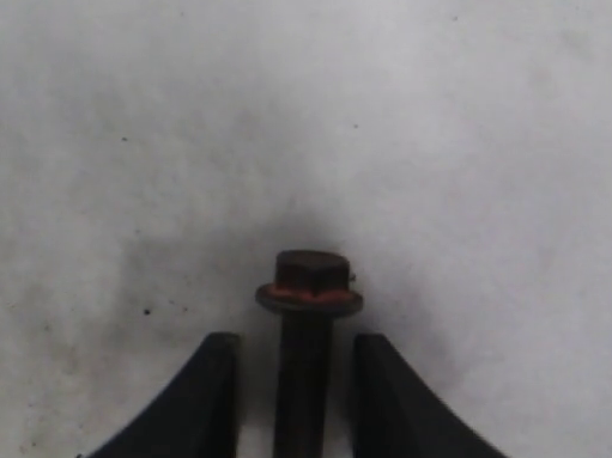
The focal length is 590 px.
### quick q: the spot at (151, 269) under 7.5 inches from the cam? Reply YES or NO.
YES

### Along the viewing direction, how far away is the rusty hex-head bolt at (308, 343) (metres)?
It's about 0.107 metres away.

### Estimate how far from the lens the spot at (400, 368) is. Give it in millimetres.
The camera is 100 millimetres from the spot at (400, 368).

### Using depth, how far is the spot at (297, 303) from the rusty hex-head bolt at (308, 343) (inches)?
They're about 0.4 inches apart.

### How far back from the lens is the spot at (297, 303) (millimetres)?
Estimated at 102 millimetres.

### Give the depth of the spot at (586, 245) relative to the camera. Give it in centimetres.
Around 12.2 centimetres.

